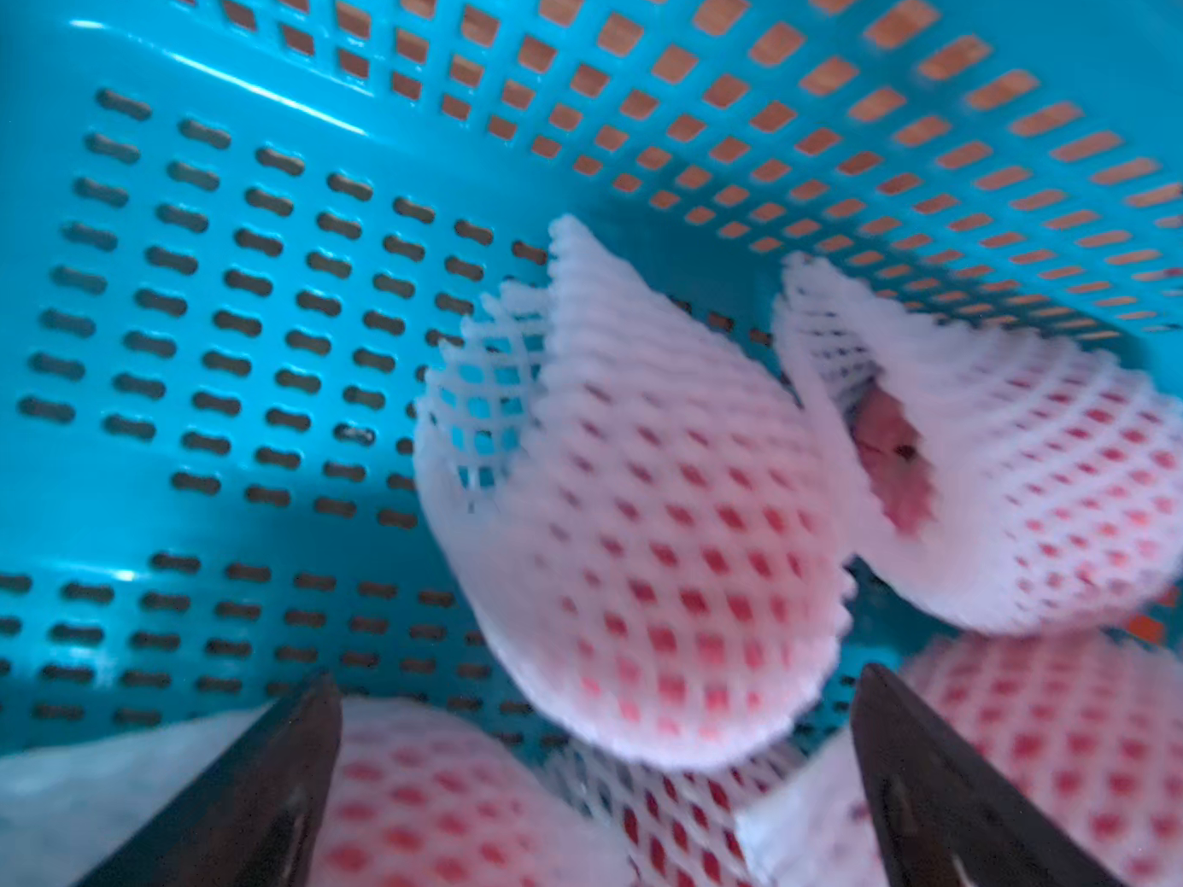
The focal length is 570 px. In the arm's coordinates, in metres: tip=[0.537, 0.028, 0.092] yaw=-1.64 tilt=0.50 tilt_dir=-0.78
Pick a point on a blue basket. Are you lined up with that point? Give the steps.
Blue basket: at (198, 121)
Spot straight below the gripper: (602, 697)
Error right in the picture ≈ -0.071 m
Error up in the picture ≈ 0.098 m
Picture right, in the arm's axes = (cos(yaw), sin(yaw)) = (cos(-1.64), sin(-1.64)) = (-0.069, -0.998)
Picture up, in the arm's axes = (-sin(yaw), cos(yaw)) = (0.998, -0.069)
Move = error right × picture right + error up × picture up = -0.071 × (-0.069, -0.998) + 0.098 × (0.998, -0.069) = (0.103, 0.064) m
Target = tip + move = (0.537, 0.028) + (0.103, 0.064) = (0.640, 0.092) m
Length of the move = √(0.103² + 0.064²) = 0.121 m
Lined up (within 0.02 m)? 0.121 ≥ 0.02, so no
